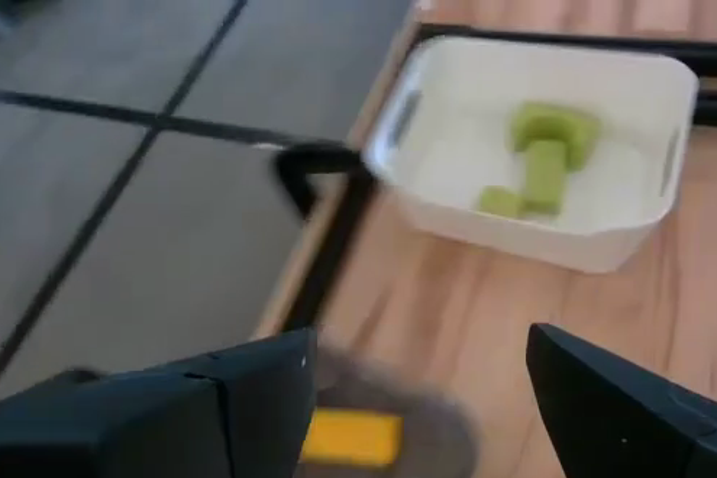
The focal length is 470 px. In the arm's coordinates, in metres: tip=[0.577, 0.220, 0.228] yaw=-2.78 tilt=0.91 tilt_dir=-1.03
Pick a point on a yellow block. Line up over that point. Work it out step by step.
Yellow block: pixel (354, 436)
Going straight down, the gripper lands at: (473, 470)
Gap right in the image ≈ -0.072 m
Gap up in the image ≈ 0.021 m
Image right, in the arm's axes = (cos(yaw), sin(yaw)) = (cos(-2.78), sin(-2.78)) = (-0.935, -0.354)
Image up, in the arm's axes = (-sin(yaw), cos(yaw)) = (0.354, -0.935)
Move = gap right × image right + gap up × image up = -0.072 × (-0.935, -0.354) + 0.021 × (0.354, -0.935) = (0.075, 0.006) m
Target = tip + move = (0.577, 0.220) + (0.075, 0.006) = (0.652, 0.226) m
Distance to move = √(0.075² + 0.006²) = 0.075 m
Lined up before the move (within 0.02 m)? 0.075 ≥ 0.02, so no
